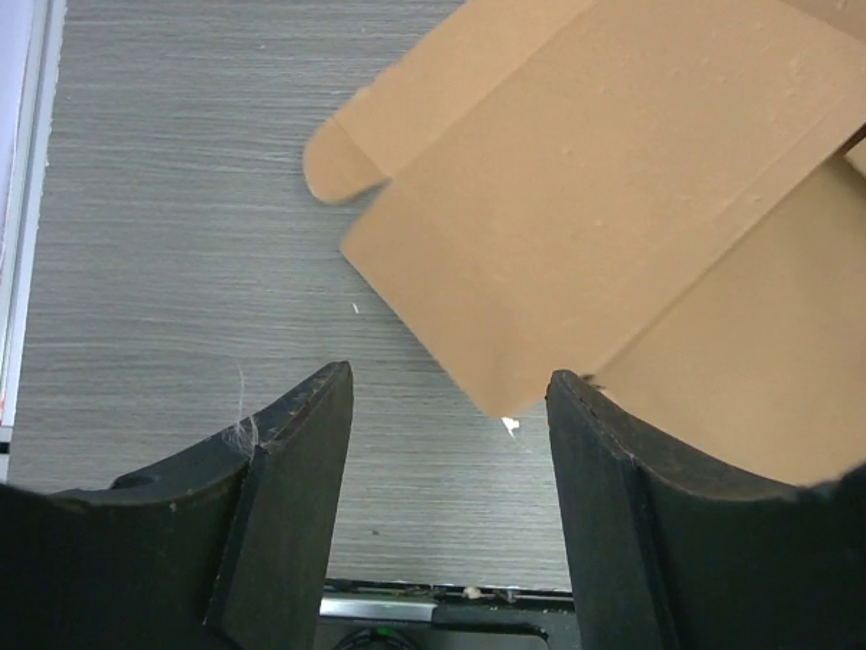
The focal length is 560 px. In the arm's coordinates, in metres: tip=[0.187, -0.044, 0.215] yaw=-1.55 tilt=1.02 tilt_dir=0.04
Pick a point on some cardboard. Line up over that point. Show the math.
Cardboard: at (581, 147)
Going straight down, the gripper lands at: (455, 379)
Error right in the image ≈ 0.078 m
Error up in the image ≈ 0.146 m
Image right, in the arm's axes = (cos(yaw), sin(yaw)) = (cos(-1.55), sin(-1.55)) = (0.021, -1.000)
Image up, in the arm's axes = (-sin(yaw), cos(yaw)) = (1.000, 0.021)
Move = error right × image right + error up × image up = 0.078 × (0.021, -1.000) + 0.146 × (1.000, 0.021) = (0.148, -0.075) m
Goal = tip + move = (0.187, -0.044) + (0.148, -0.075) = (0.335, -0.119) m
Length of the move = √(0.148² + (-0.075)²) = 0.166 m
Lined up before moving (within 0.02 m)? 0.166 ≥ 0.02, so no
